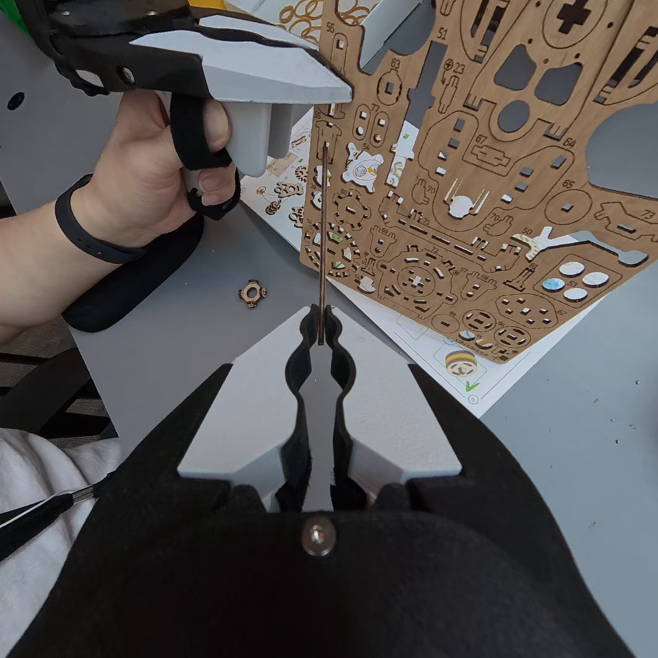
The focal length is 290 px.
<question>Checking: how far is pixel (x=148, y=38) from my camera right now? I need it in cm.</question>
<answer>About 13.5 cm.</answer>
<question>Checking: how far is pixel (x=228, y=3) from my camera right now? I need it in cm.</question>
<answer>About 32.3 cm.</answer>
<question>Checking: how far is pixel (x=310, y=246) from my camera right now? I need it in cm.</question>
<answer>About 21.5 cm.</answer>
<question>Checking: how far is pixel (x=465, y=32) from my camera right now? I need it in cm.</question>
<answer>About 10.4 cm.</answer>
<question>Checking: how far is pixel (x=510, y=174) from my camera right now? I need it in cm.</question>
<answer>About 12.8 cm.</answer>
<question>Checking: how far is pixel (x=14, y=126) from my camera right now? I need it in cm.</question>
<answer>About 44.4 cm.</answer>
